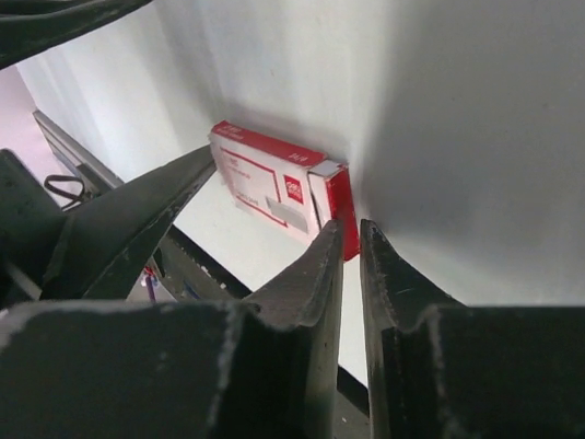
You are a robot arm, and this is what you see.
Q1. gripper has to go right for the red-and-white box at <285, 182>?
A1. No.

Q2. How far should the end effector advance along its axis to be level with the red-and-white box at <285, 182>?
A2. 16mm.

